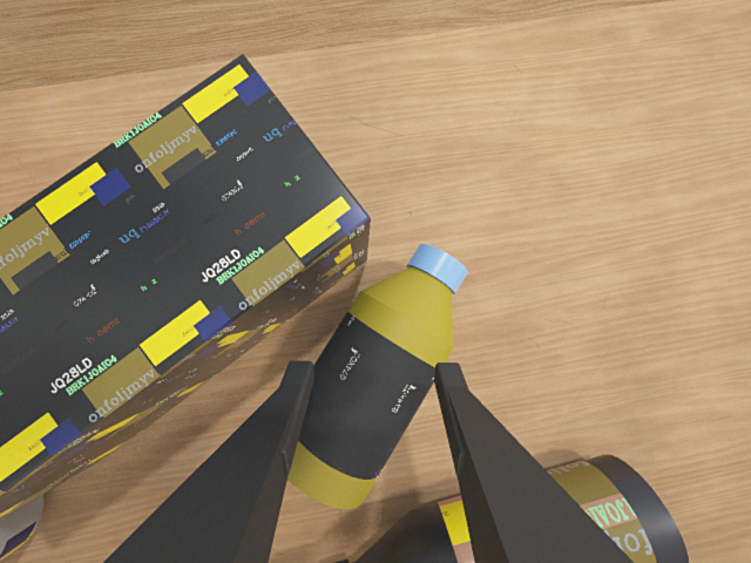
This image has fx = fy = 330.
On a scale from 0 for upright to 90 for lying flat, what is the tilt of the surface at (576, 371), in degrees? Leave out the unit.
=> 90
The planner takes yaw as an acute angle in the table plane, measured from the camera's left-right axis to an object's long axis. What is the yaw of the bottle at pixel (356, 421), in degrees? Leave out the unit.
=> 58
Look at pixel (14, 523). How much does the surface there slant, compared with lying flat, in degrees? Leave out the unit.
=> 90
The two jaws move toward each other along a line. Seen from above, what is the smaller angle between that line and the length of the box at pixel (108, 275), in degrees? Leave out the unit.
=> 38
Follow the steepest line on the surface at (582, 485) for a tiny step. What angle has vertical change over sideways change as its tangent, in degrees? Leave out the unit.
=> 73
